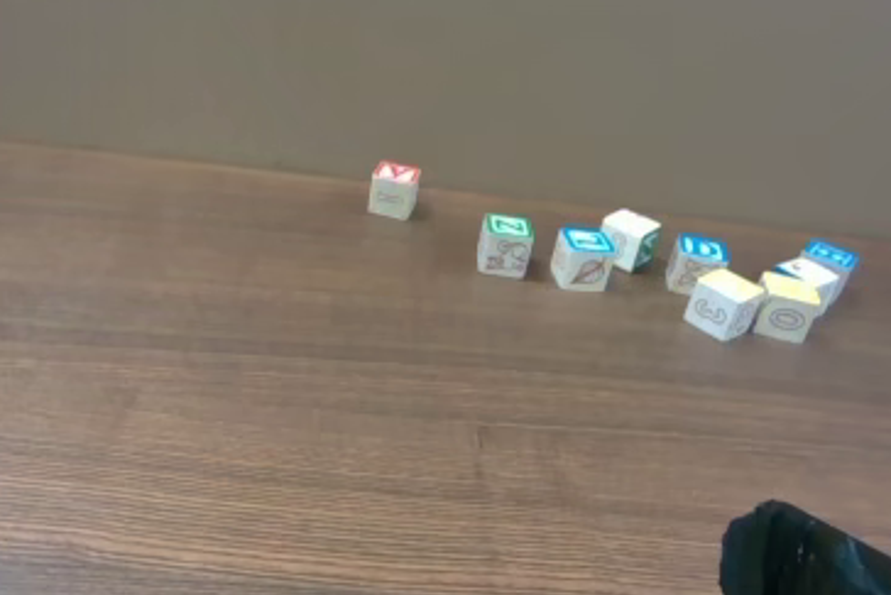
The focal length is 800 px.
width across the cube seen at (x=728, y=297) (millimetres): 38
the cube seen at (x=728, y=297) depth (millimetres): 474
